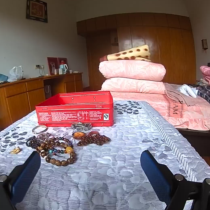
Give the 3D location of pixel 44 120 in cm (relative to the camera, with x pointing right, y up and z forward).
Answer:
(-19.1, -4.7, 35.6)

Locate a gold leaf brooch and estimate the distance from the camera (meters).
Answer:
(15, 150), 0.220 meters

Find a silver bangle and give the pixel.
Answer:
(39, 129)

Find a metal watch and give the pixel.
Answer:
(81, 126)

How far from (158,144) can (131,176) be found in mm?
120

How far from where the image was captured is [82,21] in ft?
11.543

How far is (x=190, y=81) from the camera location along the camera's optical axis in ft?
9.797

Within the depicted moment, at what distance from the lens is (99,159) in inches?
8.46

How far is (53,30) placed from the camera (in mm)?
2632

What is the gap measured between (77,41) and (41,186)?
14.113 feet

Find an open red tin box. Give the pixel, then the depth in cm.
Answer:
[75,111], 34.8 cm

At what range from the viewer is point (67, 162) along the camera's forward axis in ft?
0.646

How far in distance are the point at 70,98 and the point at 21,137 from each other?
12.30 inches

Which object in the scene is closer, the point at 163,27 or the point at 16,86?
the point at 16,86

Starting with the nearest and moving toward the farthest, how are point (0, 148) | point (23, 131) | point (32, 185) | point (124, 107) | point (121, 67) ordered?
point (32, 185) < point (0, 148) < point (23, 131) < point (124, 107) < point (121, 67)

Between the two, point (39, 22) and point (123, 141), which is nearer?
point (123, 141)

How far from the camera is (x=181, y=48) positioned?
2.846m

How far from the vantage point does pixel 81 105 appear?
0.345 meters

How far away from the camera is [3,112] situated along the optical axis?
1.359m

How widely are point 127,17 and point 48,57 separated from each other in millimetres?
2616

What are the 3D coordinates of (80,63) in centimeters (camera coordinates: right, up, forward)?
(-79.9, 139.3, 395.8)
